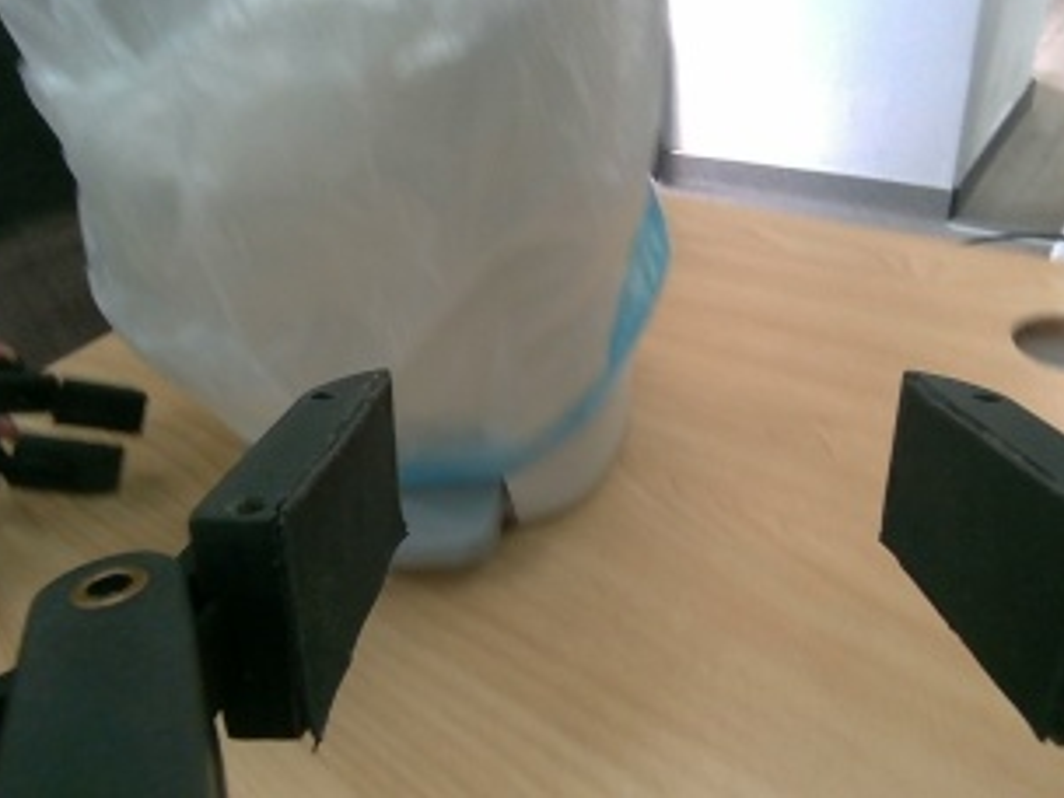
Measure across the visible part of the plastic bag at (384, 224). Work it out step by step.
Real size ≈ 19.5 cm
Edges: (85, 224), (663, 224)
Apparent size = 663 − 85 = 578 px
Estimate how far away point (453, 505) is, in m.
0.312
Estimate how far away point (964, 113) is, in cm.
157.4
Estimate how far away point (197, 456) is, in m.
0.410
